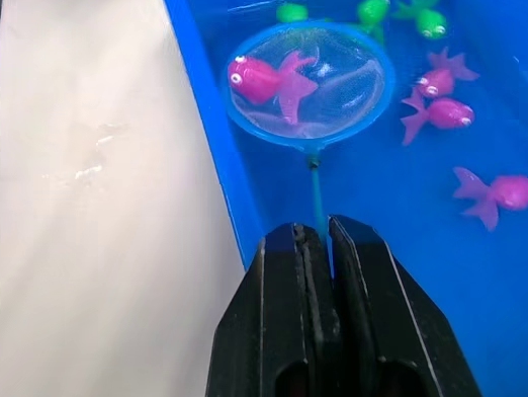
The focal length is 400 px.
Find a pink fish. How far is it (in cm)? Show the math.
Position in the image: (267, 78)
Edge pixels: (238, 56), (308, 94)
Size in the image = √((308 - 238)² + (94 - 56)²) = 80 px
Real size ≈ 3.7 cm
Depth = focal length × real size / size in the image = 400 × 3.7 / 80 = 18.5 cm
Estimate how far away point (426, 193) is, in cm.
19.1
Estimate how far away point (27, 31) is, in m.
0.300
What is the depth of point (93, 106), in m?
0.268
